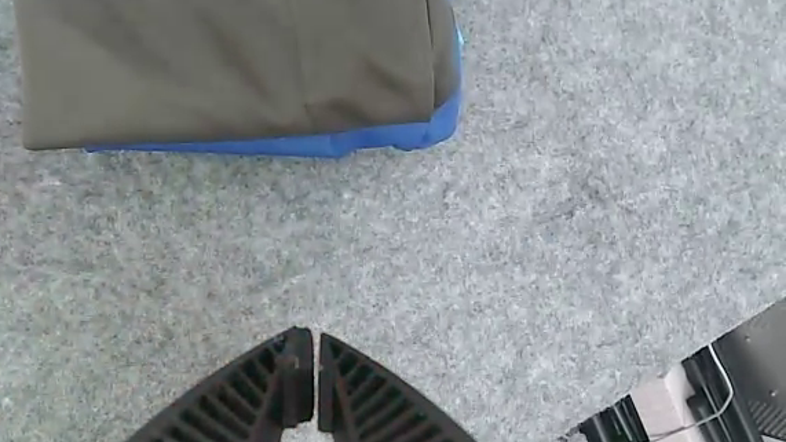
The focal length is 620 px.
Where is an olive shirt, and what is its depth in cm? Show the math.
Location: (223, 19)
Opposite edges: (19, 36), (460, 36)
Span in the image = 460 − 19 = 441 px
Real span ≈ 15.0 cm
Distance from the camera = focal length × real span ÷ span in the image = 620 × 15.0 ÷ 441 = 21.1 cm
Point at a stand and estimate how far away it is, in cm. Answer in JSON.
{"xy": [704, 427], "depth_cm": 96.5}
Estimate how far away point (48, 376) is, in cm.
25.1
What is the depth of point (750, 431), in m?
0.934
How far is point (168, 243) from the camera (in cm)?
26.1
